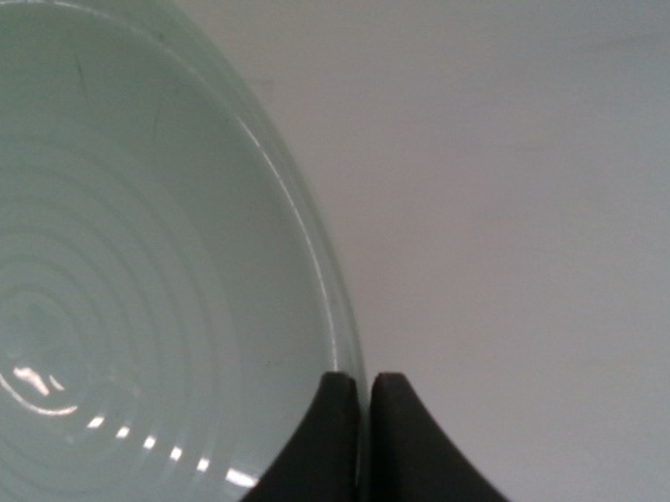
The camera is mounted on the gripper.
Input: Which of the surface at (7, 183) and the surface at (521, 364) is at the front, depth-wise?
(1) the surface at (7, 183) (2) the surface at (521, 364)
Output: (1) the surface at (7, 183)
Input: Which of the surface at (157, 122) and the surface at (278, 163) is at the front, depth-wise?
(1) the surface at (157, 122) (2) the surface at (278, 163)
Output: (1) the surface at (157, 122)
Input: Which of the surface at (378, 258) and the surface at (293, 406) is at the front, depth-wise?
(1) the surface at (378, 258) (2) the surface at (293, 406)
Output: (2) the surface at (293, 406)
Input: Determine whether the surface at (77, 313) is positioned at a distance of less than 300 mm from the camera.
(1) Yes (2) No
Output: (1) Yes
